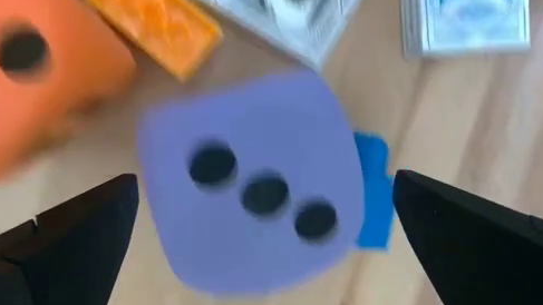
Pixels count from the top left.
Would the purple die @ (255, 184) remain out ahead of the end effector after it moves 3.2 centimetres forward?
No
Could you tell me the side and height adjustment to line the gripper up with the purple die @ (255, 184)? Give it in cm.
Left 0.1 centimetres, then down 0.9 centimetres
